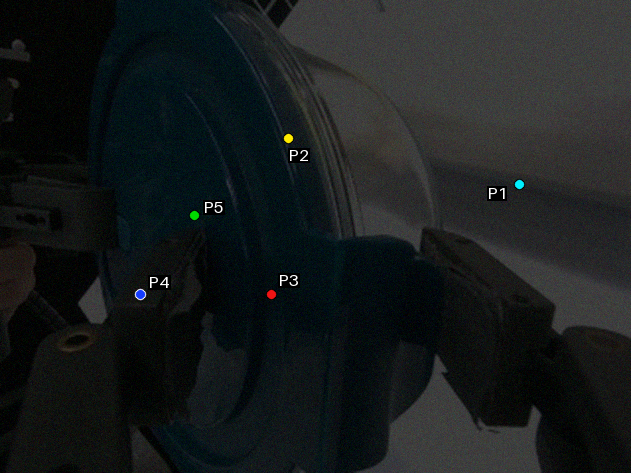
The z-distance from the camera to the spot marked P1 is 11.2 inches.
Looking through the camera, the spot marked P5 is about 3.8 inches away.
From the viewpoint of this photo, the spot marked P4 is 2.5 inches away.
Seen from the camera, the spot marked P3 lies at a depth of 3.2 inches.
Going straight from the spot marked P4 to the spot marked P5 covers 1.4 inches.
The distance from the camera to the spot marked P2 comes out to 2.8 inches.
